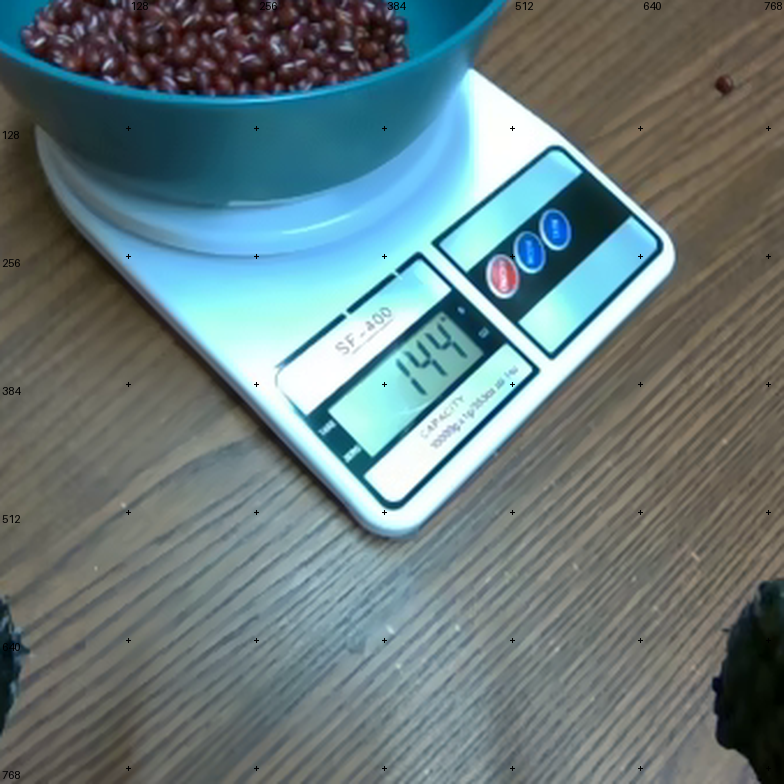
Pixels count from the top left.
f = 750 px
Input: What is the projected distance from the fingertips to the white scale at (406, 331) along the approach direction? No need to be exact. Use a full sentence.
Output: The fingertips would draw level with the white scale at (406, 331) after a forward move of 15 centimetres.
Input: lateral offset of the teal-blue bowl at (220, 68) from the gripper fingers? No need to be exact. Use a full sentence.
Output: Seen from the wrist camera, the teal-blue bowl at (220, 68) is offset from the fingertips by 5 centimetres to the left.
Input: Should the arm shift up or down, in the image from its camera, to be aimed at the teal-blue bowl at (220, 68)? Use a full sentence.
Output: Pointing the TCP at the teal-blue bowl at (220, 68) means moving it in the image up.
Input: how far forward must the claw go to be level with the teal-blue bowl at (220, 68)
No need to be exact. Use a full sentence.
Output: Counting only the direction the gripper points, the teal-blue bowl at (220, 68) is ahead of the jaw tips by 17 centimetres.
